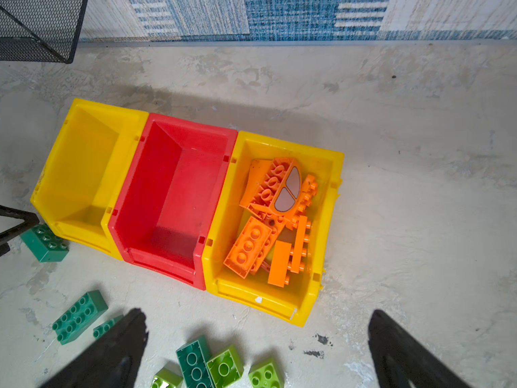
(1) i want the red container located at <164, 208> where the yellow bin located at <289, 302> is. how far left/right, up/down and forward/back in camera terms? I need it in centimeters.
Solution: 17.2 cm right / 9.4 cm down / 8.7 cm back
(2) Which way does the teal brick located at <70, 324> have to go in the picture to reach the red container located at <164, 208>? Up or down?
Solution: Up
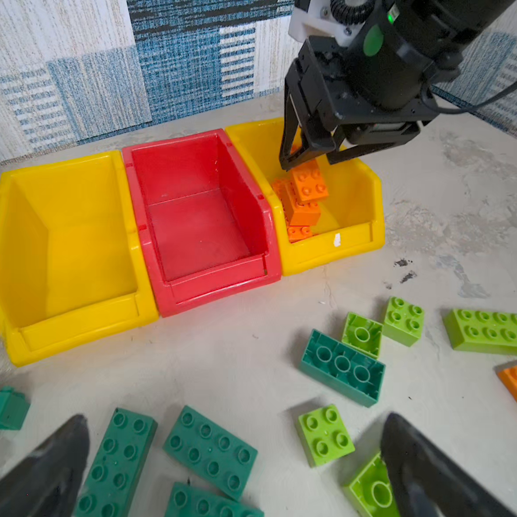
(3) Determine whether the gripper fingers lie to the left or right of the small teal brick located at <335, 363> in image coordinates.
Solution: Left
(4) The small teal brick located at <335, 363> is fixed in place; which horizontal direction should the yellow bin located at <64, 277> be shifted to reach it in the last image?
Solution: Right
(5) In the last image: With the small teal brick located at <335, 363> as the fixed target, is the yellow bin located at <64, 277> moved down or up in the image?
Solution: Down
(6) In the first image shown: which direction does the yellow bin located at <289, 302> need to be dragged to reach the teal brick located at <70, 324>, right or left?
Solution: Left
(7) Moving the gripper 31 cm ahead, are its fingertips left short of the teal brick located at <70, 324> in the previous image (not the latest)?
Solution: No
